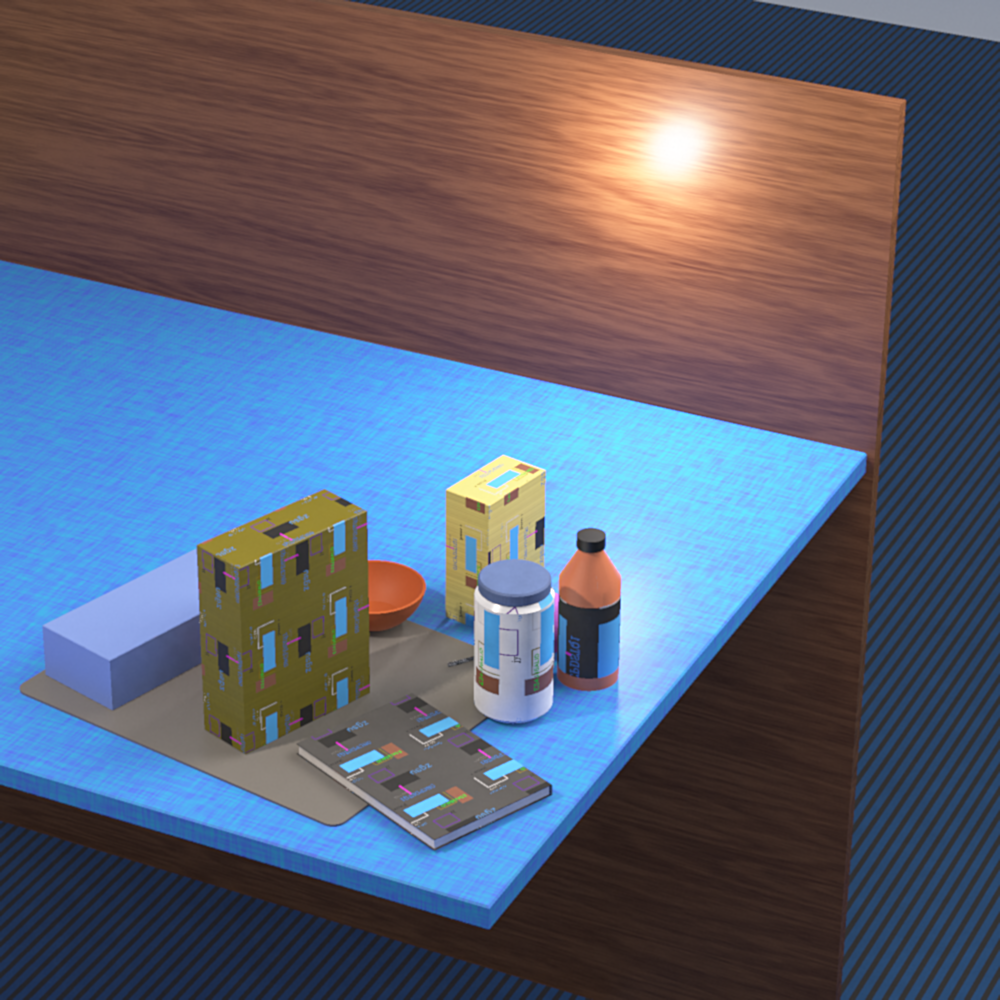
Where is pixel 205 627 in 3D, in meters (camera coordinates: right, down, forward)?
(-0.289, 0.125, 3.136)

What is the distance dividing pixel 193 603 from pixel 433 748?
1.061ft

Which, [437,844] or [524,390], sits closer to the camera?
[437,844]

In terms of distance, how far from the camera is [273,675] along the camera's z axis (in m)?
3.15

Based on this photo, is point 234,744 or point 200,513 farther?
point 200,513

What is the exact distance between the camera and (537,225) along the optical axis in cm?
380.4

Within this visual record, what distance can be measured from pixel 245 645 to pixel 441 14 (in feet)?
15.54

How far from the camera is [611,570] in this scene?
3.23 meters

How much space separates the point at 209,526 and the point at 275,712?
45.4 centimetres

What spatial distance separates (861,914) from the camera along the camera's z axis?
447.6cm

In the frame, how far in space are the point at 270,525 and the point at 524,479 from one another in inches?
13.18

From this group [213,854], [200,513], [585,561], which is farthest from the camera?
[213,854]

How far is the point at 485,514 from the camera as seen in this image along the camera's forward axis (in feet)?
10.85

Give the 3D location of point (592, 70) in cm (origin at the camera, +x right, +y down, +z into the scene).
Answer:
(10.6, -49.4, 367.9)

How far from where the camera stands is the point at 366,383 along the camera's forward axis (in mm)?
3890

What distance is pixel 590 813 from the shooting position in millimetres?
4162

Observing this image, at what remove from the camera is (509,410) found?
3.83 m

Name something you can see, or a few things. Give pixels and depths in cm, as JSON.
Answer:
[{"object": "book", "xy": [424, 771], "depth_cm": 311.4}, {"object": "jar", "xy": [513, 641], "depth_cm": 316.2}]
